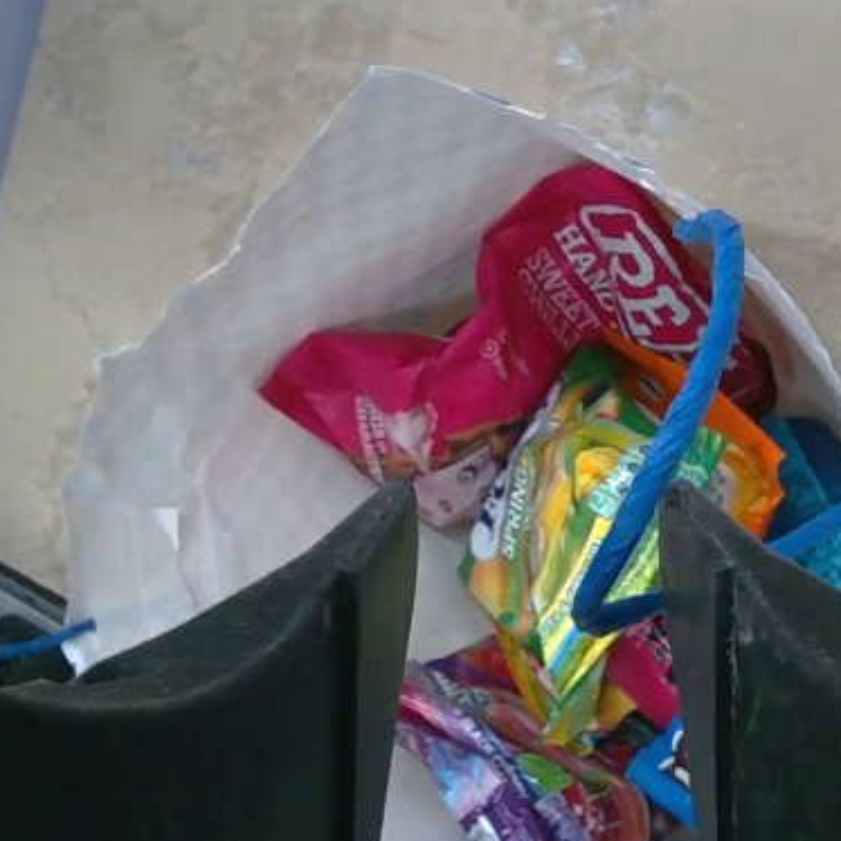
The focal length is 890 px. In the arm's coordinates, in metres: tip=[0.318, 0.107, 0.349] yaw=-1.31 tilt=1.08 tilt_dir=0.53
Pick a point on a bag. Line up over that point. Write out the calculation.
Bag: pixel (196, 489)
Going straight down, the gripper lands at: (799, 504)
Error right in the picture ≈ -0.238 m
Error up in the picture ≈ 0.009 m
Picture right, in the arm's axes = (cos(yaw), sin(yaw)) = (cos(-1.31), sin(-1.31)) = (0.258, -0.966)
Picture up, in the arm's axes = (-sin(yaw), cos(yaw)) = (0.966, 0.258)
Move = error right × picture right + error up × picture up = -0.238 × (0.258, -0.966) + 0.009 × (0.966, 0.258) = (-0.053, 0.232) m
New position = tip + move = (0.318, 0.107) + (-0.053, 0.232) = (0.265, 0.339) m
Distance to move = √((-0.053)² + 0.232²) = 0.238 m
Lined up already (within 0.02 m)? 0.238 ≥ 0.02, so no
